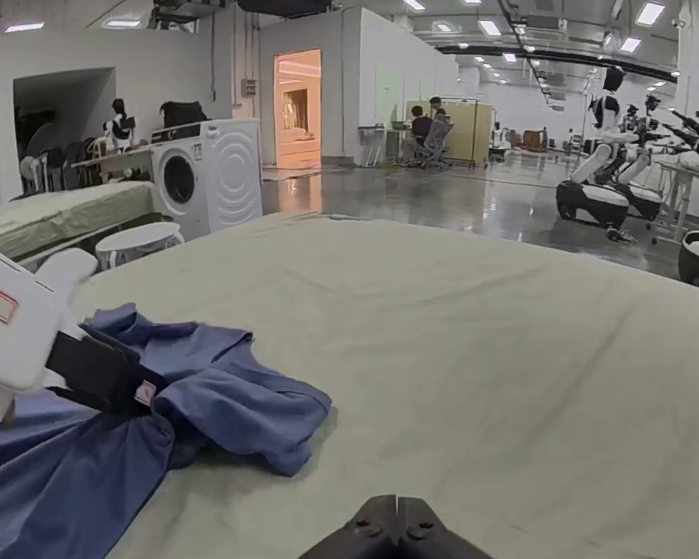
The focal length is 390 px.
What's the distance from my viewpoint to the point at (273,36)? 24.0 feet
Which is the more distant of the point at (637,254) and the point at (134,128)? the point at (134,128)
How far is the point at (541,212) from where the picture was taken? 12.8 feet
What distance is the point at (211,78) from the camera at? 24.2 feet
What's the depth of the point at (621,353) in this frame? 1.4 feet
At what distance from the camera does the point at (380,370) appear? 1.4 feet
